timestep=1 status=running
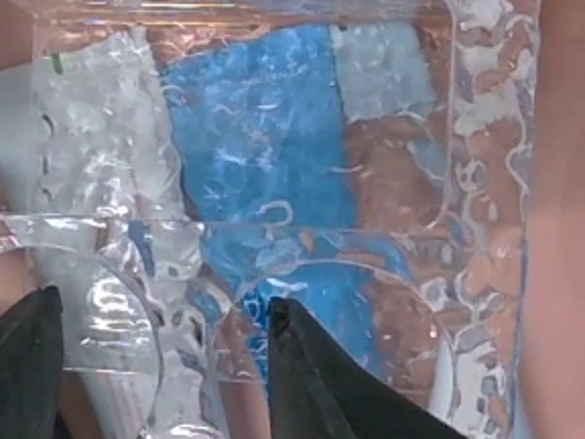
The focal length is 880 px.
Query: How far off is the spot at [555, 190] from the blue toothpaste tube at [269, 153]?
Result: 7.7 cm
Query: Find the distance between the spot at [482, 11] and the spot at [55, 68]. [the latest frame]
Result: 11.7 cm
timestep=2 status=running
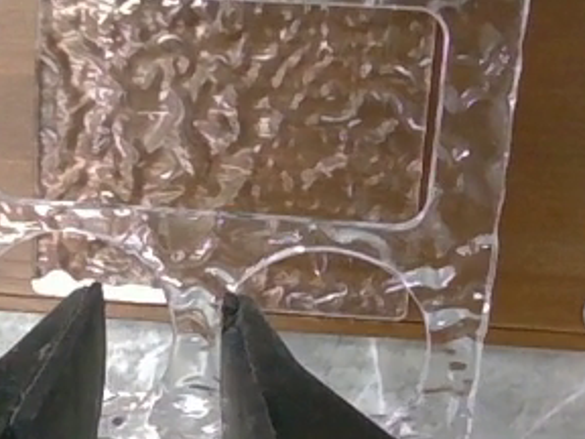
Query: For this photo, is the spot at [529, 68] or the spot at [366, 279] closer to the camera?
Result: the spot at [366, 279]
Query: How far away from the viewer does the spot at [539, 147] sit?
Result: 23.2 cm
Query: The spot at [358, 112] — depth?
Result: 14.6 cm
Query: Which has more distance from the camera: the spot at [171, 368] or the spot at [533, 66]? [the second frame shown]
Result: the spot at [533, 66]
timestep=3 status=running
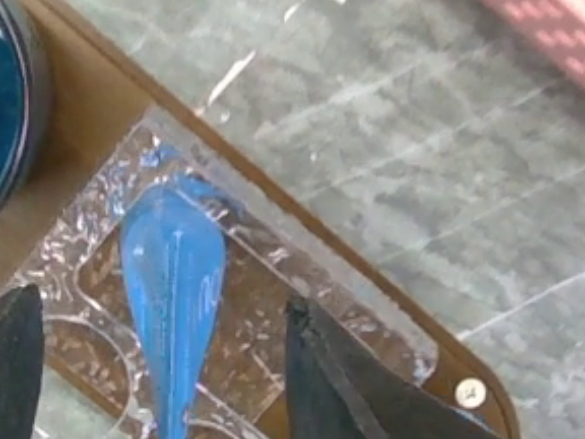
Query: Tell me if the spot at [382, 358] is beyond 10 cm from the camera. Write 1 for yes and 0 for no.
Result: 1
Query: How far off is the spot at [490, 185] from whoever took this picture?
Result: 34.6 cm
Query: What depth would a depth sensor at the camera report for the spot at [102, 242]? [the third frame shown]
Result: 22.1 cm
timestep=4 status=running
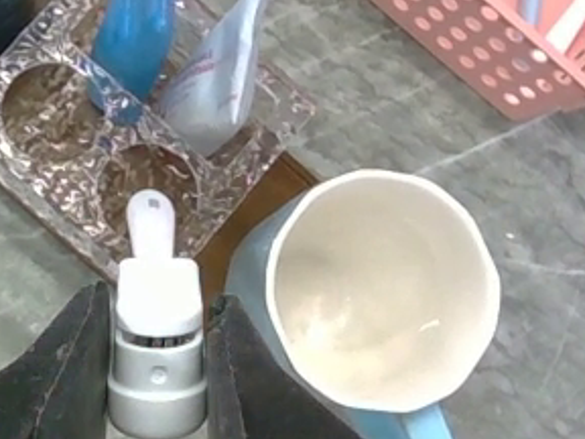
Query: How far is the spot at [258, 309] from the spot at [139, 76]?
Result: 9.2 cm
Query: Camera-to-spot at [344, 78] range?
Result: 46.0 cm
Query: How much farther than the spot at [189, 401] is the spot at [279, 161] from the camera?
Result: 28.6 cm
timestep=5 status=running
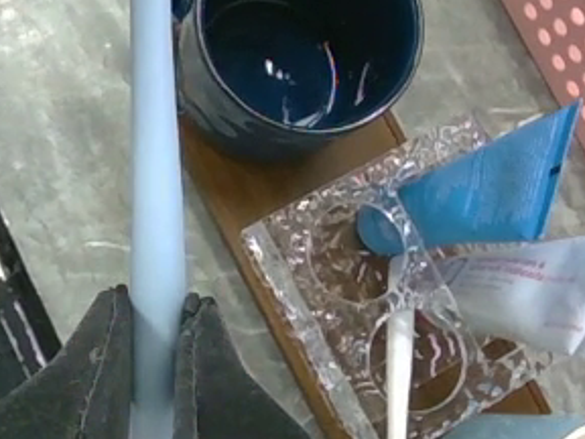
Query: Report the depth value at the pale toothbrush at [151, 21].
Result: 12.3 cm
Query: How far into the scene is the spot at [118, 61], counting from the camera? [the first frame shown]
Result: 21.8 cm
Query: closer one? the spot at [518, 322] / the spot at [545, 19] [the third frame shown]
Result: the spot at [545, 19]
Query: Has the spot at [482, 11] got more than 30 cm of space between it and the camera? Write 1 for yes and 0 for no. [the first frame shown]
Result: 0
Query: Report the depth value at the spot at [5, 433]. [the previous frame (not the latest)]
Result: 8.3 cm
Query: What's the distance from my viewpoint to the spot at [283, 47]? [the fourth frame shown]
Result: 45.3 cm
